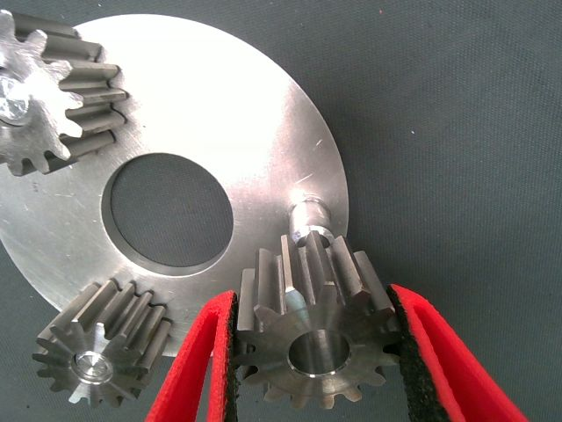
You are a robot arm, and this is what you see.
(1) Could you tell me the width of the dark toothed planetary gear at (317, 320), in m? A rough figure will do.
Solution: 0.04 m
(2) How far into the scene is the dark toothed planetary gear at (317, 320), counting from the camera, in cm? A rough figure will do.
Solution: 8 cm
